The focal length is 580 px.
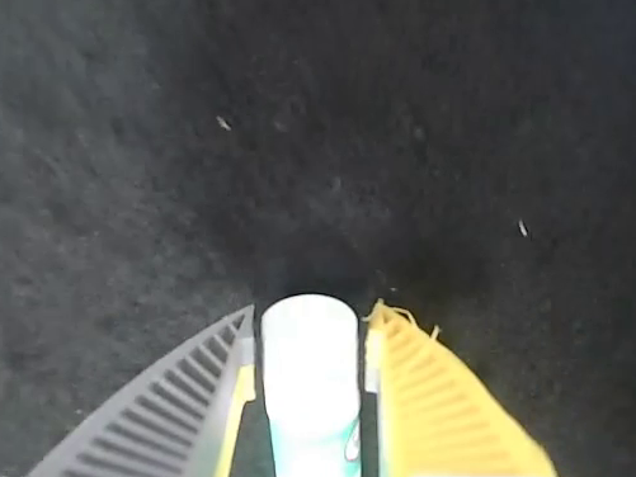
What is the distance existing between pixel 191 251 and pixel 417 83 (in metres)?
0.08

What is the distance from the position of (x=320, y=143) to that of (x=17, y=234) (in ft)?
0.29

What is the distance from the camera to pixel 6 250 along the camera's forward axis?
159mm

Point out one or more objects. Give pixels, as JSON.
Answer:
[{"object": "white stick", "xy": [310, 401]}]

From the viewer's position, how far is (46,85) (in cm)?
14.0

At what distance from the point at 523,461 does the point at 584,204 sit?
90 mm

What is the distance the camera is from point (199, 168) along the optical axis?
151 mm

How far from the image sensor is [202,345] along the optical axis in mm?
119

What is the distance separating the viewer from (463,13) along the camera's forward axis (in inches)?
5.37

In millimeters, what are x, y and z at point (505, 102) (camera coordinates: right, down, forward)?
(47, -34, 146)

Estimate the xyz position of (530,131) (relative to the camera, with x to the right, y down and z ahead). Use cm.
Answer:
(5.4, -2.8, 14.9)

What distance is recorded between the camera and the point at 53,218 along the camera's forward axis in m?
0.15

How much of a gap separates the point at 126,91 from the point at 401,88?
0.226 ft

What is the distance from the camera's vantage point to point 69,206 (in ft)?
0.50

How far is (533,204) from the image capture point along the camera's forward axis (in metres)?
0.16
